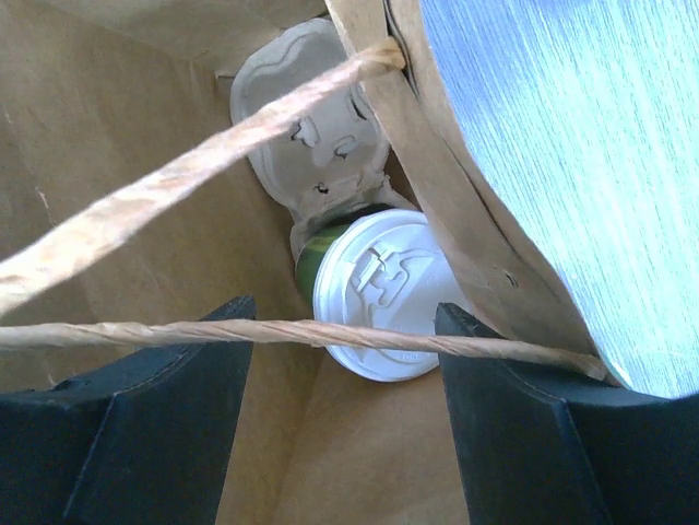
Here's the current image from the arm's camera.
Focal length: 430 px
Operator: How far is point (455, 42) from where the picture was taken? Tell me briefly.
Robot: It's 31.0 cm away.
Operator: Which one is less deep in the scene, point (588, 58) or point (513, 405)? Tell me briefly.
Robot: That's point (513, 405).
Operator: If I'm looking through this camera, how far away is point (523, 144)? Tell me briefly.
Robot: Point (523, 144) sits about 33.1 cm away.
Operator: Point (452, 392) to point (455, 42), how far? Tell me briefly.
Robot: That's roughly 27.5 cm.
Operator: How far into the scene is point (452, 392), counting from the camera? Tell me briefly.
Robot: The camera is 12.6 cm from point (452, 392).
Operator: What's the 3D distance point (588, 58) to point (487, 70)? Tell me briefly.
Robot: Straight line: 7.5 cm.
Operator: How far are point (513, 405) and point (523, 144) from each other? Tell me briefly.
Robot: Close to 29.6 cm.
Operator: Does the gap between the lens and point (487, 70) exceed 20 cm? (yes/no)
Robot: yes
